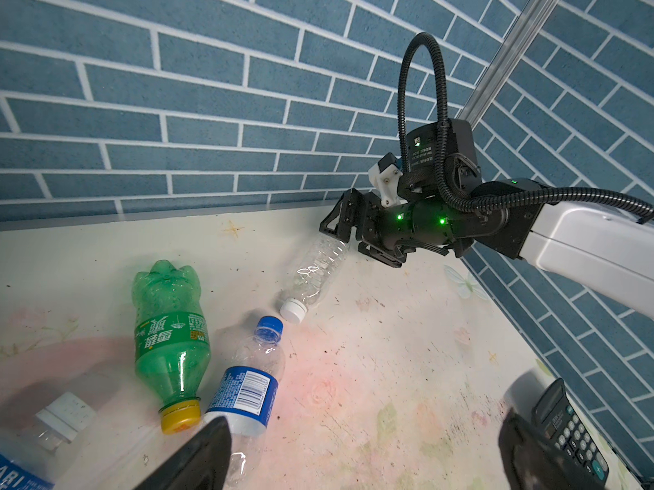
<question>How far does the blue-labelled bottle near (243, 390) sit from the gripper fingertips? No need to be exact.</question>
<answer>about 8 inches</answer>
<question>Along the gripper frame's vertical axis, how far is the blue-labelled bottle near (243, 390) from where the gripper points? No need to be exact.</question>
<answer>down: 5 inches</answer>
